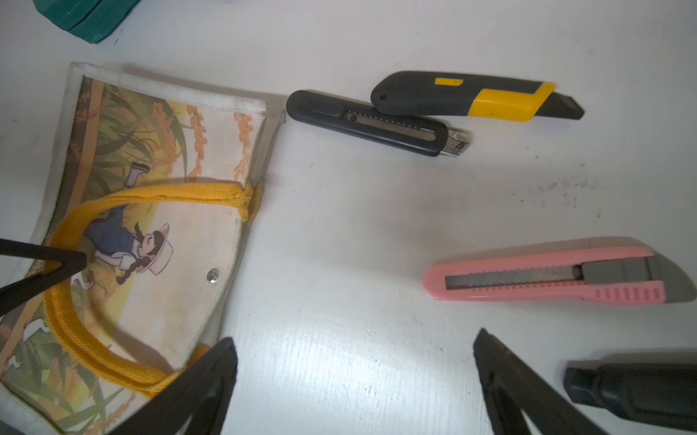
Operator: Should the camera pan left to bring the black-and-yellow knife near column 463, row 96 to the centre of the shot?
A) no B) yes
Robot: A
Operator: Placing cropped thumbnails of the pink knife near column 547, row 274 and the slim black knife near column 376, row 124 side by side in their original left-to-right order, which would be at the right end, the pink knife near column 547, row 274 or the slim black knife near column 376, row 124?
A) the pink knife B) the slim black knife
Robot: A
Operator: Someone who gets it right says the pink knife near column 547, row 274 is on which side of the gripper in the camera view, right or left?
A) right B) left
Robot: A
